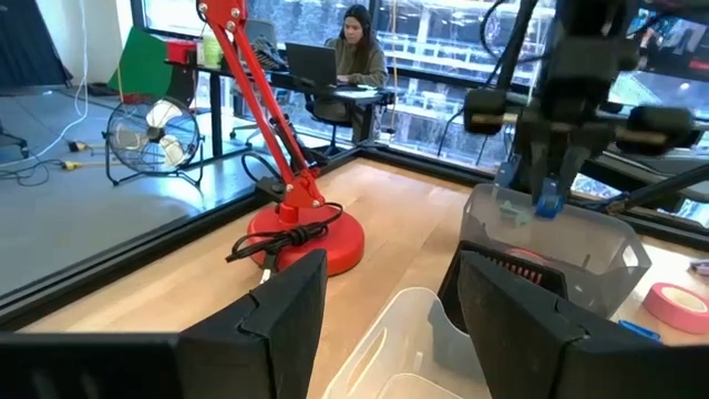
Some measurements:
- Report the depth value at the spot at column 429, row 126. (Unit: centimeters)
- 356.5 centimeters
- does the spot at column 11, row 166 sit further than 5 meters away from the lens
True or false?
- false
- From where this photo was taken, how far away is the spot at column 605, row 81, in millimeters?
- 291 millimeters
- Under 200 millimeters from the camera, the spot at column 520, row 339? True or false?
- true
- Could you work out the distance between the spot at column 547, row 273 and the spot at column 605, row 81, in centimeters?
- 19.8 centimeters
